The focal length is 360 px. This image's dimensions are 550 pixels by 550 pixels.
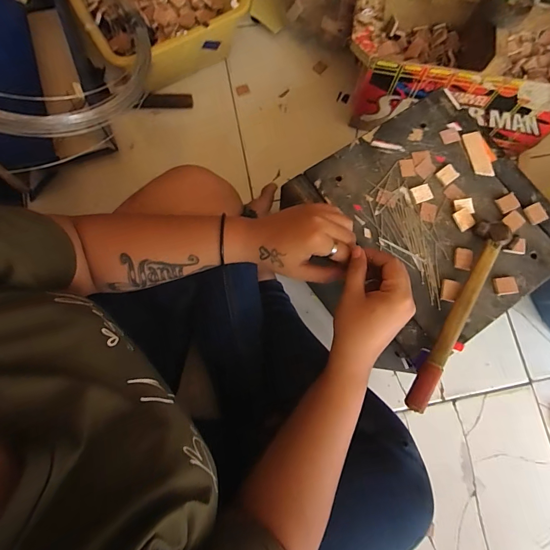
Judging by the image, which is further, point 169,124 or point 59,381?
point 169,124

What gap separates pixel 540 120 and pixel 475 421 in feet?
1.697

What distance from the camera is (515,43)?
60.8 centimetres

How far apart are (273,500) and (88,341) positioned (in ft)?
0.700

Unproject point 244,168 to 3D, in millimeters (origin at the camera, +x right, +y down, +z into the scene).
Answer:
(-58, -205, 690)

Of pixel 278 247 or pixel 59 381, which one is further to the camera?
pixel 278 247

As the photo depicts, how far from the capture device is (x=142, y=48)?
0.585 metres

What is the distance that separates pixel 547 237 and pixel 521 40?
0.398 meters

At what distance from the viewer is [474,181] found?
462mm

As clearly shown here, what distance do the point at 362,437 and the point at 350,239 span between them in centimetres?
22.5

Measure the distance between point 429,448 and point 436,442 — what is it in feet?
0.044

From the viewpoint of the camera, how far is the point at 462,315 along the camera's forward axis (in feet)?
1.313

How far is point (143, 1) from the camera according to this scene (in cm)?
64.9

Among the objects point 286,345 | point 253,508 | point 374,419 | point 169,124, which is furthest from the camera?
point 169,124

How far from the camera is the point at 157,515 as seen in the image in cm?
21.5

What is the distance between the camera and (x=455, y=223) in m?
0.445

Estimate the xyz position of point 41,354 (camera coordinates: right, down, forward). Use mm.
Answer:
(-160, 54, 247)

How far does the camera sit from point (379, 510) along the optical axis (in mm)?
381

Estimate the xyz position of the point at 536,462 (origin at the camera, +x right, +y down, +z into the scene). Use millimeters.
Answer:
(425, 306, 585)

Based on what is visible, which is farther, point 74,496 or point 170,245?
point 170,245

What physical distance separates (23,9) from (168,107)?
0.334 m

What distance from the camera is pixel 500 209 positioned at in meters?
0.454

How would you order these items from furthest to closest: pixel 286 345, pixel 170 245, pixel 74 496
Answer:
pixel 286 345 → pixel 170 245 → pixel 74 496
